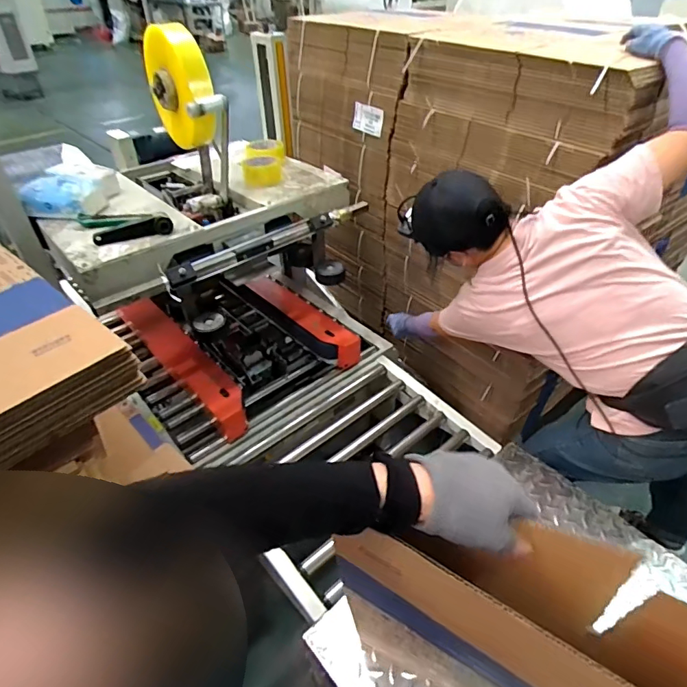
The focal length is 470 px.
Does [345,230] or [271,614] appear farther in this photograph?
[345,230]

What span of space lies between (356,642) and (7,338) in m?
0.743

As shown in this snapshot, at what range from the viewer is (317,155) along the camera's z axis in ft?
5.619

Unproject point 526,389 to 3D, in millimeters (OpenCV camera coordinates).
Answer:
(542, 137, 1384)

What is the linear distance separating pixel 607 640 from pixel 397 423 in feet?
2.655

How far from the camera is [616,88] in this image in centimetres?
91.9

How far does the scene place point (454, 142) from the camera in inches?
48.37

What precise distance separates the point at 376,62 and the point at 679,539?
1.673 m

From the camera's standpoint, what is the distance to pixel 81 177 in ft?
3.760

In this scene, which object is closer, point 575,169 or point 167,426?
point 575,169

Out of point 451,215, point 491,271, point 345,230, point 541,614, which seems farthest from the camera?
point 345,230

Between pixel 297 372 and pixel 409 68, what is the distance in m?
0.902

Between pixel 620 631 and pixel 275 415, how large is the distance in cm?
88.1

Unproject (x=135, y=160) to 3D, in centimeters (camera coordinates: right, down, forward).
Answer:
(-63.6, -56.0, 142.5)

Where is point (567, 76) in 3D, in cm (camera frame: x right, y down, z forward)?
(47.3, -56.5, 98.6)

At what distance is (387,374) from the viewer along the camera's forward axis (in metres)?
1.322

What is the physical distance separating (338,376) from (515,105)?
80.7 centimetres

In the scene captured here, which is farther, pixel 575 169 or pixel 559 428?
pixel 559 428

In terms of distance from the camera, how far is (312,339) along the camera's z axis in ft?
4.445

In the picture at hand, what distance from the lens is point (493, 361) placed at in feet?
4.603

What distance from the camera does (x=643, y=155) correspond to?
900 mm

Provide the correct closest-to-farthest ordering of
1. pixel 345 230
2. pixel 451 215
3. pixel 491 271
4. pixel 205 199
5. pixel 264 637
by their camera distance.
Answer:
1. pixel 451 215
2. pixel 491 271
3. pixel 205 199
4. pixel 264 637
5. pixel 345 230

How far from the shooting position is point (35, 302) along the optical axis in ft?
2.304
